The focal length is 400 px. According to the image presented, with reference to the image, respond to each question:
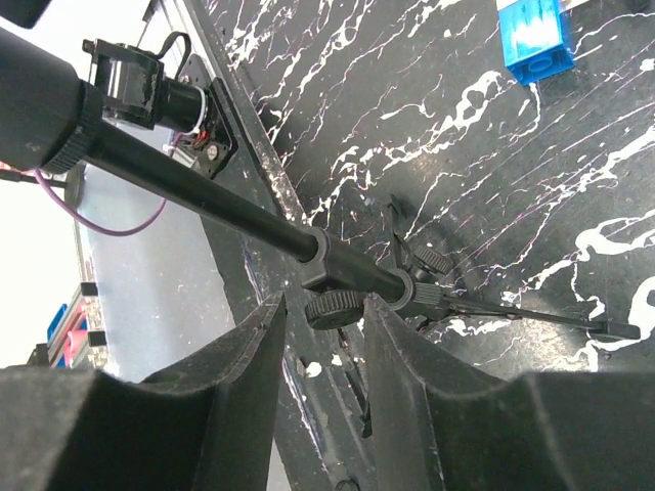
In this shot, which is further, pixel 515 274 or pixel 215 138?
pixel 215 138

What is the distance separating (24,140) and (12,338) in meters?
2.118

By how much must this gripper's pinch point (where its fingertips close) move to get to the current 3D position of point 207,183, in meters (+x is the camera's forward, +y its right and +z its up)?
(-0.039, -0.032, 0.038)

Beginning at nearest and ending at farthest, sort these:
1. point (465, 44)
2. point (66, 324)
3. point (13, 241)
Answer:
point (465, 44) → point (66, 324) → point (13, 241)

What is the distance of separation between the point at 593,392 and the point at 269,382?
8.0 cm

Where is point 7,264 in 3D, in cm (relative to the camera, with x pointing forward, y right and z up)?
(159.9, -129.2, -6.0)

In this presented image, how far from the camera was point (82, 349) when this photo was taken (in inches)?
29.91

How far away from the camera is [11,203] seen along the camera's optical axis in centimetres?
152.0

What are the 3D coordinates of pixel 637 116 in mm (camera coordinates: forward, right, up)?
(222, 173, 75)

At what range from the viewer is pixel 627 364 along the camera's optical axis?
0.217 metres

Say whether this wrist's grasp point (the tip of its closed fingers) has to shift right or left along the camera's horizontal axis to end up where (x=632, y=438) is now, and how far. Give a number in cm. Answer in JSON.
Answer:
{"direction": "right", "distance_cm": 2.5}

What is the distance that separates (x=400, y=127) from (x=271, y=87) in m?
0.191

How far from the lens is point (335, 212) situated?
0.371 m

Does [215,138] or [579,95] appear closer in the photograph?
[579,95]

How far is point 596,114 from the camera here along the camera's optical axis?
0.235 meters

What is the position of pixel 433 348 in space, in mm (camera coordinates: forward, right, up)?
(93, 25, -23)

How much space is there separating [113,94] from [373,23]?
288 mm

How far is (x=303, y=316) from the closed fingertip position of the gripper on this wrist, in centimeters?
25.0

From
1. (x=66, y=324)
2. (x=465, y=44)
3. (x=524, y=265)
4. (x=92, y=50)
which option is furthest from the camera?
(x=66, y=324)

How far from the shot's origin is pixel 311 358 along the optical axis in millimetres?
382

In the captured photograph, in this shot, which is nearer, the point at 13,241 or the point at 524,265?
the point at 524,265

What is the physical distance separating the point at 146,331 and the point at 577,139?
61.0 centimetres

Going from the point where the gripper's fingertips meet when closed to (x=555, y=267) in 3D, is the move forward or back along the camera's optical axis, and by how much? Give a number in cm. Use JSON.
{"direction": "forward", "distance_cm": 9.5}

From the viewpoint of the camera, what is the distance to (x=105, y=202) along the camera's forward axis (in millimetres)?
787

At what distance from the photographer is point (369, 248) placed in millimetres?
342

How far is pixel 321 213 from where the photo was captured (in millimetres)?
384

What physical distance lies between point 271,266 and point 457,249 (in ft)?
0.693
